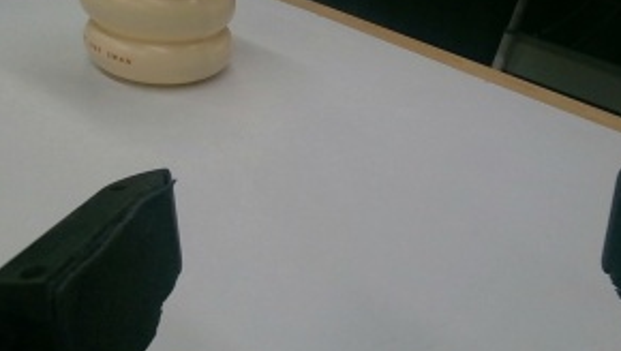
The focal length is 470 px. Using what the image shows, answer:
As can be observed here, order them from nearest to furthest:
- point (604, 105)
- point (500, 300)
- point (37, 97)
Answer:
point (500, 300) < point (37, 97) < point (604, 105)

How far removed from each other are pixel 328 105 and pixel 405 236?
0.139 m

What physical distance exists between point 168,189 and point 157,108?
0.245 metres

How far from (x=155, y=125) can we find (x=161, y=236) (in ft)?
0.748

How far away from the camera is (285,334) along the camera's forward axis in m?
0.189

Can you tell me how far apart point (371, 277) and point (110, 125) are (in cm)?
18.1

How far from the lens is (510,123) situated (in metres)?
0.372

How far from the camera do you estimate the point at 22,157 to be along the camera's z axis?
0.254 m

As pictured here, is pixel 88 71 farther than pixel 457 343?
Yes

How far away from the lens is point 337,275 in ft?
0.713

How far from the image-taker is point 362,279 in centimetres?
21.8

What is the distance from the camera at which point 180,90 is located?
1.095 ft

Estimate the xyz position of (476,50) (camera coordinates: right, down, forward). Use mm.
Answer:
(622, -468, 1676)

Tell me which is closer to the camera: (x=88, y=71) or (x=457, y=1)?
(x=88, y=71)

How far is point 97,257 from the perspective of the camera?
6.5cm

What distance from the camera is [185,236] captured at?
0.737 feet

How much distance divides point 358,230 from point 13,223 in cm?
15.9

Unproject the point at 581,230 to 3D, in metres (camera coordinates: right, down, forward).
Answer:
(0.164, 0.033, 0.269)

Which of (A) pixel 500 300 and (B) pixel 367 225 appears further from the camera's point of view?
(B) pixel 367 225

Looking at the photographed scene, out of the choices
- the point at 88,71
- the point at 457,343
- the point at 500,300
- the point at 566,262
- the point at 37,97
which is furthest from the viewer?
the point at 88,71

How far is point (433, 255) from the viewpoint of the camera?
0.236 metres

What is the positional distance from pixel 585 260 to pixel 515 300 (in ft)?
0.207

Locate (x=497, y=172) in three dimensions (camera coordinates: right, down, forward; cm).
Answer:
(12.8, -0.2, 30.7)
